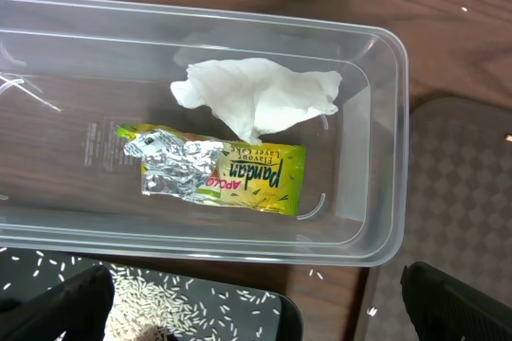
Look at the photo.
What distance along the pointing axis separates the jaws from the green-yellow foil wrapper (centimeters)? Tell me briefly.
Around 14.3 centimetres forward.
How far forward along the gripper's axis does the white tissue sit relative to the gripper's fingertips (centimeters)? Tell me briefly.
Looks like 13.7 centimetres.
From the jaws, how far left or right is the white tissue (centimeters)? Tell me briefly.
Should be 0.3 centimetres to the right.
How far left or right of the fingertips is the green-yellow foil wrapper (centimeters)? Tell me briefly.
Something like 0.3 centimetres to the left.
